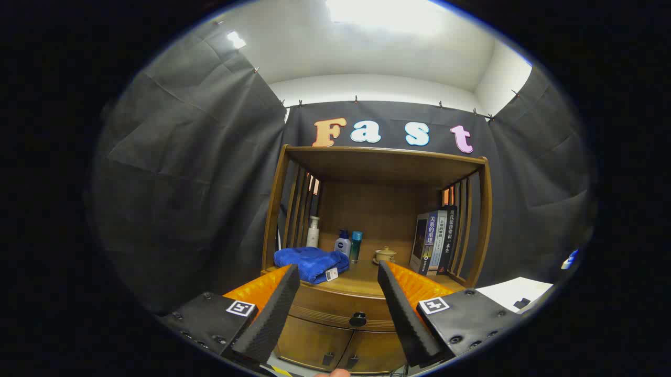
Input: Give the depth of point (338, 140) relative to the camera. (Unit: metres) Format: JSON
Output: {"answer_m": 1.351}
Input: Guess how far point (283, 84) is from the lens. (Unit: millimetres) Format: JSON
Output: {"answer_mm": 2027}
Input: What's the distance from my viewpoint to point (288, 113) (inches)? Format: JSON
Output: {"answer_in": 58.5}
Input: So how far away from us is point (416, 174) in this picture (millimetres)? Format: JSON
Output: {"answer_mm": 528}
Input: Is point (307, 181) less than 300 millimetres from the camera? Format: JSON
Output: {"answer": false}
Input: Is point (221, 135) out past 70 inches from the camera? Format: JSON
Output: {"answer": false}
